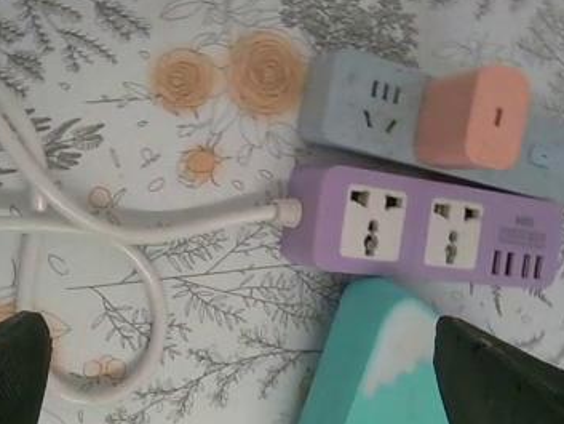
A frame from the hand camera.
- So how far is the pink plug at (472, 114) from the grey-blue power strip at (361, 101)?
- 5.0 cm
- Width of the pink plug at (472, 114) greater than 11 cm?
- no
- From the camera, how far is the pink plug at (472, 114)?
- 26.3 cm
